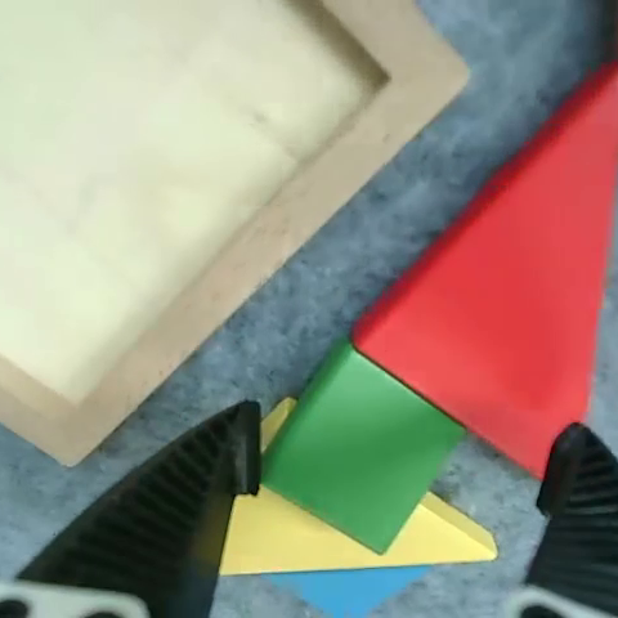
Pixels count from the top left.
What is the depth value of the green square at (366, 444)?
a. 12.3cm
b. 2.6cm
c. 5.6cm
a. 12.3cm
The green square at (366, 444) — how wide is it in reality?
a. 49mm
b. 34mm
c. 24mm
b. 34mm
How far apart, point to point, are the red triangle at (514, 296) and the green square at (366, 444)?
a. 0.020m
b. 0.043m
b. 0.043m
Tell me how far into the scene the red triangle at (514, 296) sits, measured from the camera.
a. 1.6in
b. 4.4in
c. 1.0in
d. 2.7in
b. 4.4in
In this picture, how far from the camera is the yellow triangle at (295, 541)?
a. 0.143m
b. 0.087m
a. 0.143m
